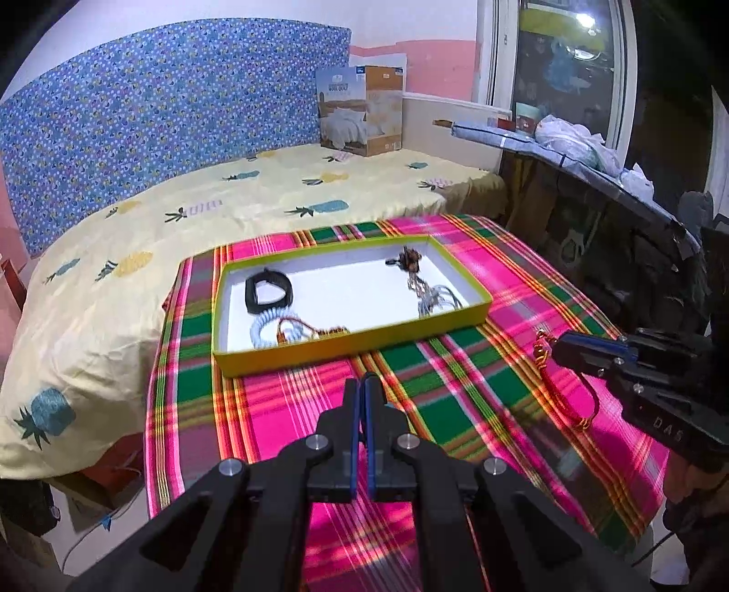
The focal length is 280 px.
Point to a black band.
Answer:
(267, 292)

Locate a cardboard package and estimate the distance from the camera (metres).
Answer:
(362, 109), 1.134 metres

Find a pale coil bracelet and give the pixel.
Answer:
(269,326)

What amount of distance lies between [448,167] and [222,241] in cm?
110.3

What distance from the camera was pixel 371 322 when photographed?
0.949 feet

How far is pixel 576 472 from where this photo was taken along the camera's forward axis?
0.159 m

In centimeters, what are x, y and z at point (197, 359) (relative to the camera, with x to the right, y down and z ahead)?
(-16.1, 4.6, 24.0)

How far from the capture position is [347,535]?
0.141 meters

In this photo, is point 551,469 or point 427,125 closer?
point 551,469

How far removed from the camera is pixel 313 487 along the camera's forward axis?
0.207 ft

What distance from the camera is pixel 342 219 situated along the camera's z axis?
2.128 feet

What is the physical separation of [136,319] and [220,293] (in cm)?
25.4

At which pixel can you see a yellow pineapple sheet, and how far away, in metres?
(228,191), 0.859 metres

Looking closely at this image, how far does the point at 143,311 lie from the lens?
385mm

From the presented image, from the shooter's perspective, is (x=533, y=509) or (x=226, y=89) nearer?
(x=533, y=509)

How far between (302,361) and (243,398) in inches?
2.42

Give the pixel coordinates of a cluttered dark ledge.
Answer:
[592,182]

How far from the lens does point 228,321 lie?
280 mm

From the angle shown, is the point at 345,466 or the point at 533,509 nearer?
the point at 533,509

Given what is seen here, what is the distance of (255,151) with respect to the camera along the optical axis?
48.54 inches

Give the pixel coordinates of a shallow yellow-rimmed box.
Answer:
[346, 351]

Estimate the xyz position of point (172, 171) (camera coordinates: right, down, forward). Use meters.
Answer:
(-0.880, -0.661, 0.970)

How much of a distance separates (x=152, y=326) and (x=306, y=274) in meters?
0.291
